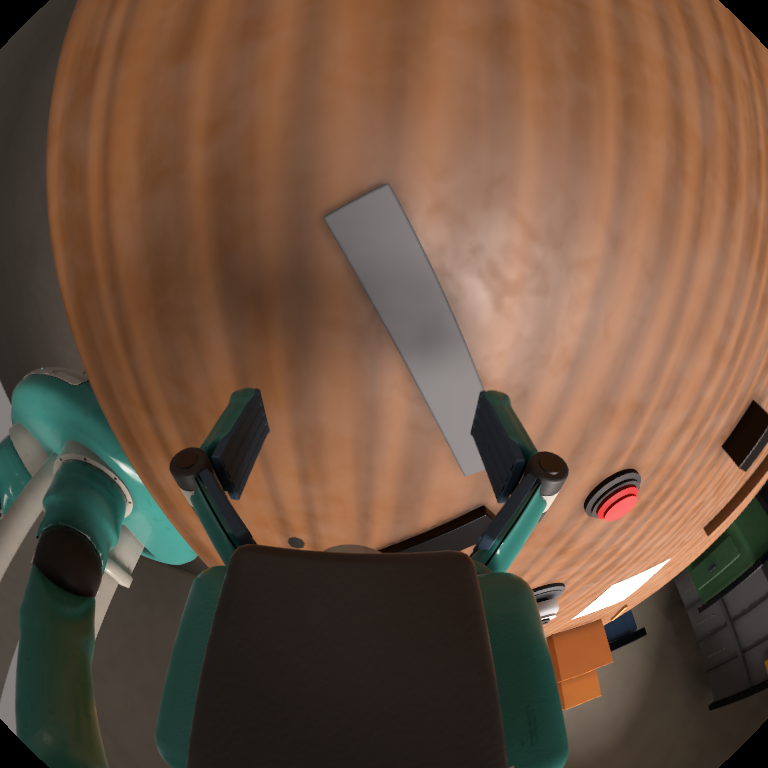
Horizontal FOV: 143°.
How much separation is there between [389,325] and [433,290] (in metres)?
0.03

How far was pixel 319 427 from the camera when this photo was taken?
0.23 meters

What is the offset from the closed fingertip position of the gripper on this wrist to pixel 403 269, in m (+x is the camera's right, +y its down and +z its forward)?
(0.017, -0.075, 0.024)

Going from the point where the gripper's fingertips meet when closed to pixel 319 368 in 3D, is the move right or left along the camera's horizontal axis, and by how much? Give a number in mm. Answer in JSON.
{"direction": "left", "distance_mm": 37}

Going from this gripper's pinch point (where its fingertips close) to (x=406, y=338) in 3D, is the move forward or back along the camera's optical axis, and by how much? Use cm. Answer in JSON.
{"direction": "forward", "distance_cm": 4.5}

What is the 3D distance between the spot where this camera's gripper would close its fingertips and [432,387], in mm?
74

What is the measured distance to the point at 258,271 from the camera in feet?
0.55

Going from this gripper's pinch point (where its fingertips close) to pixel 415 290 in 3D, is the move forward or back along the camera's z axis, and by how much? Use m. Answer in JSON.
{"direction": "forward", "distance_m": 0.030}

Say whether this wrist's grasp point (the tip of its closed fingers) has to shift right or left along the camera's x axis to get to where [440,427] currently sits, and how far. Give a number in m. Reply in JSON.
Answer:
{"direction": "right", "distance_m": 0.047}

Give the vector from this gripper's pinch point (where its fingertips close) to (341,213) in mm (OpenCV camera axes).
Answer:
(-16, -102, 8)

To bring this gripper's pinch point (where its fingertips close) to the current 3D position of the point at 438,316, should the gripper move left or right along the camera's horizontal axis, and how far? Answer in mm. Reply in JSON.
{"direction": "right", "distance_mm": 38}

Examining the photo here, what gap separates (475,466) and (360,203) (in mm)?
207

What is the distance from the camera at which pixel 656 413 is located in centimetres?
21.8

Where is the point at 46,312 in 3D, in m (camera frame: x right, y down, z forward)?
(-2.032, -0.431, 0.995)

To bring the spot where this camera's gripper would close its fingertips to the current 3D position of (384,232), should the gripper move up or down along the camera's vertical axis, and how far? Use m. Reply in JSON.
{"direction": "up", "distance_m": 0.092}

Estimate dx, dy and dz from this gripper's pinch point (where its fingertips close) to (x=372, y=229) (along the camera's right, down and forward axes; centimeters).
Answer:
(0.0, -9.4, 1.2)

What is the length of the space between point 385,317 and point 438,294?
3.3cm

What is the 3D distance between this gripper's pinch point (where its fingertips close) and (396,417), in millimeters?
88

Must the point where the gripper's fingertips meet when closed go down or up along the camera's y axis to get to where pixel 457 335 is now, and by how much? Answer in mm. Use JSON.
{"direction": "up", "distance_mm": 41}

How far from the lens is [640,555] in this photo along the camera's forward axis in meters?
0.42
